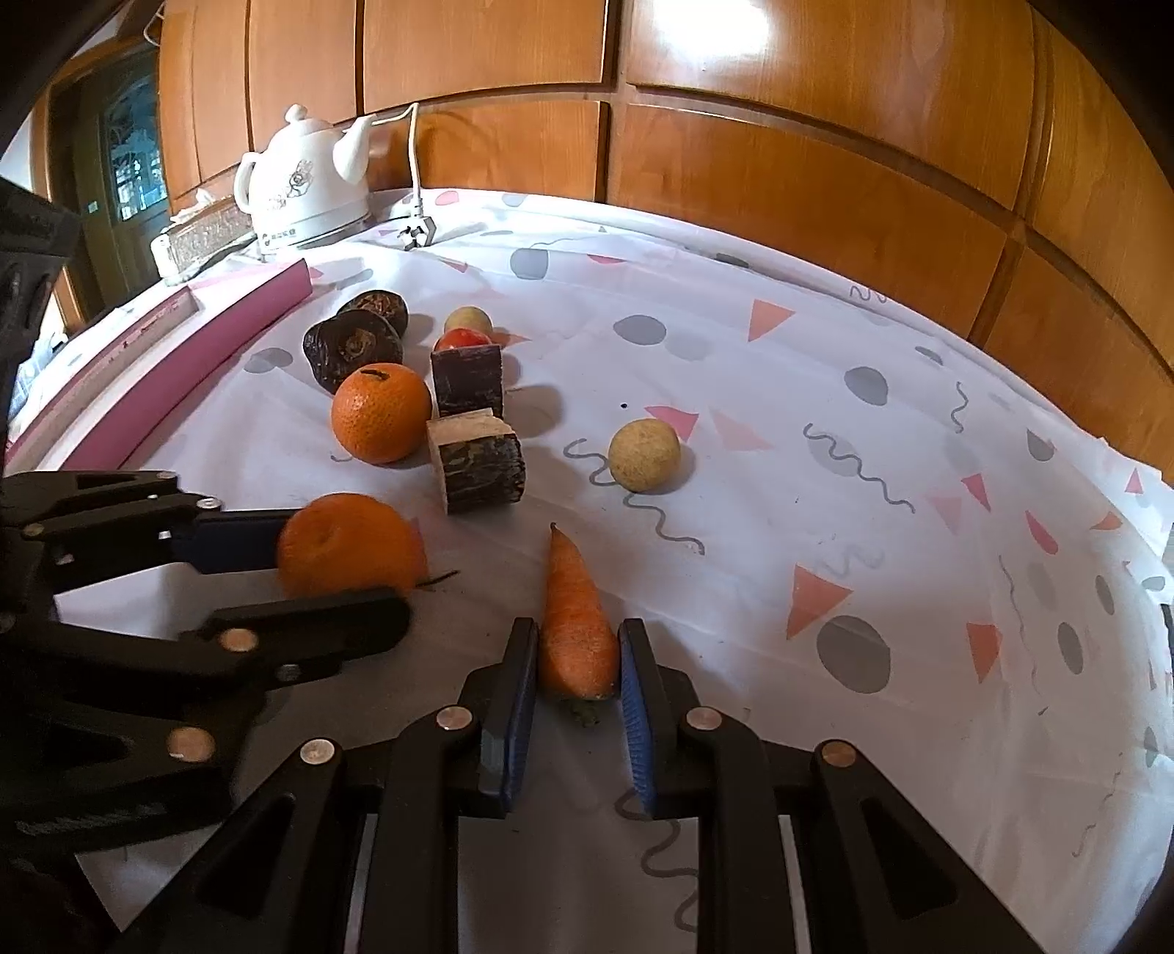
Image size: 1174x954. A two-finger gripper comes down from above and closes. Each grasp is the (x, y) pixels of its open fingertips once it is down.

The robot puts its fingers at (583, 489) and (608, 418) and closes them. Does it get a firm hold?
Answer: No

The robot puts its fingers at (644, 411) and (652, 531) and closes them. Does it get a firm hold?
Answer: Yes

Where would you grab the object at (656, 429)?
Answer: [[609, 523], [663, 413]]

